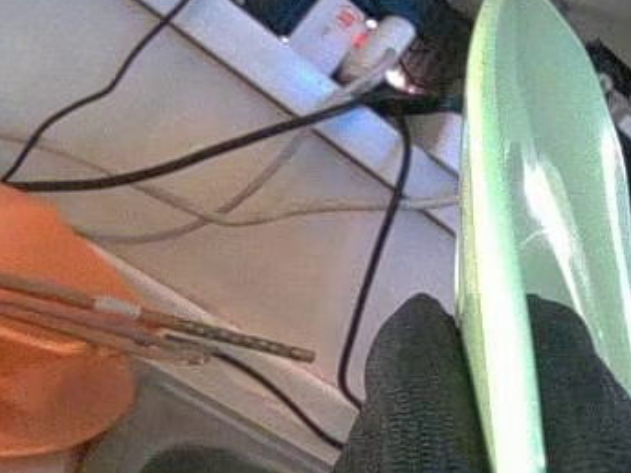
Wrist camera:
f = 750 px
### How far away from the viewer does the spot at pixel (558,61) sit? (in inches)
7.2 inches

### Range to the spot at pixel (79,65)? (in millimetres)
515 millimetres

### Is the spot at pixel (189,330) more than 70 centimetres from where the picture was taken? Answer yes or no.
No

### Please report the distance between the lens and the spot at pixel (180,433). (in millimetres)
459 millimetres

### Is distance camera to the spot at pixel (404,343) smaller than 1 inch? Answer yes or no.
No

